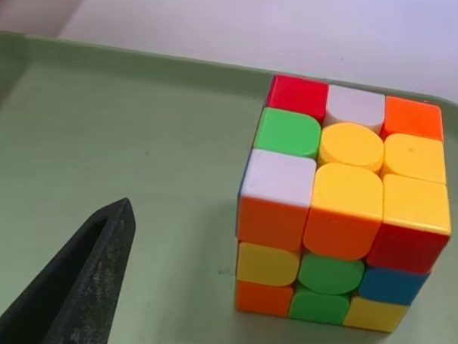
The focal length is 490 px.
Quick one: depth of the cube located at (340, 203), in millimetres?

About 126 millimetres

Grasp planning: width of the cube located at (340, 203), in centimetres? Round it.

About 5 centimetres

